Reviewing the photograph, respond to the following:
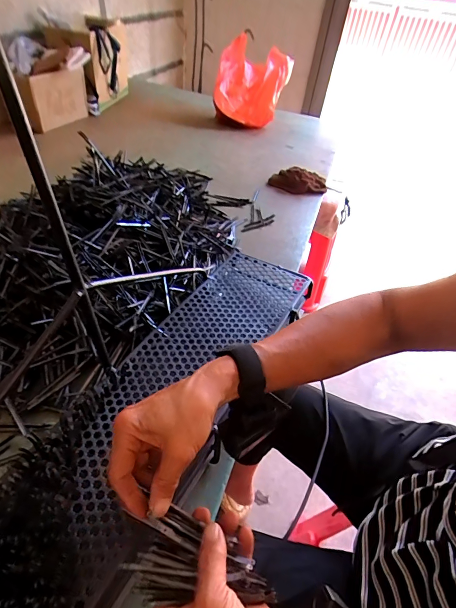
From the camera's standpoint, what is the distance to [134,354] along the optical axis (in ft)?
1.454

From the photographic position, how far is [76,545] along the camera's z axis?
29.8 cm

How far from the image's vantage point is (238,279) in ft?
1.822

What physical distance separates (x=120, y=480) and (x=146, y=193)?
55.6 cm

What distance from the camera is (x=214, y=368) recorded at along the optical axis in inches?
12.22

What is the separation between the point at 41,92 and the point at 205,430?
109.9 centimetres

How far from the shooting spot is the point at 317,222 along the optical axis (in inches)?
46.66

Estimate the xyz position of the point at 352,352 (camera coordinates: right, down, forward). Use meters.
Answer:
(0.124, 0.049, 0.353)

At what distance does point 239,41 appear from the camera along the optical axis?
1065mm

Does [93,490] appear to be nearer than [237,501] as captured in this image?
Yes

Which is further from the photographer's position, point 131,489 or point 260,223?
point 260,223

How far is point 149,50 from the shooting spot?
4.753 feet

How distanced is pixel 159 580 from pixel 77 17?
60.29 inches

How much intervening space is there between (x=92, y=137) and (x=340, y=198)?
2.585 ft

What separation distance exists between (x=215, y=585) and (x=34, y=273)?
0.440 meters

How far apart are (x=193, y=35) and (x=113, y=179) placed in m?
1.270

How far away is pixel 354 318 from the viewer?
1.162ft

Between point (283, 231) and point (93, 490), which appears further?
point (283, 231)

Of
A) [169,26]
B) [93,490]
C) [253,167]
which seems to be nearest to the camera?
[93,490]

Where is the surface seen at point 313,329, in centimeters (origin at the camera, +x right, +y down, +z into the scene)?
(8.3, 2.5, 34.6)

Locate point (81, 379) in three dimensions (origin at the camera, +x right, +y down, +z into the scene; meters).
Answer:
(-0.206, 0.105, 0.494)

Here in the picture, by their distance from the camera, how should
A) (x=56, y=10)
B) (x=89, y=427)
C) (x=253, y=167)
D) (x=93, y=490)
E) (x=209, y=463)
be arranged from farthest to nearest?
(x=56, y=10) → (x=253, y=167) → (x=209, y=463) → (x=89, y=427) → (x=93, y=490)

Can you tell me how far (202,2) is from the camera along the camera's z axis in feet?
4.401
